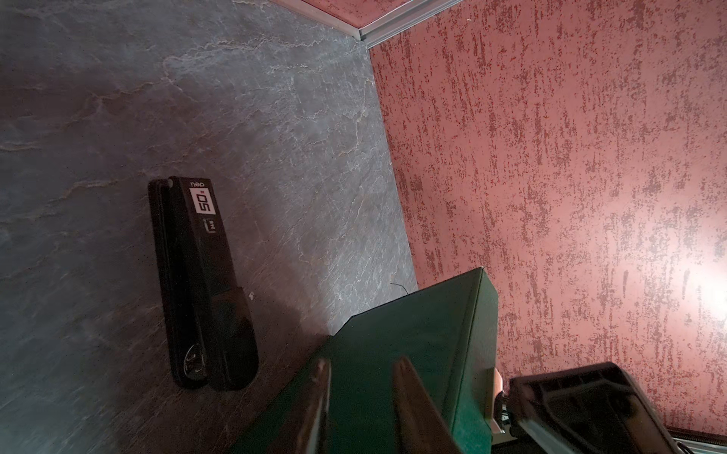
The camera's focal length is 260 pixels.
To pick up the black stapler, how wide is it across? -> 5.7 cm
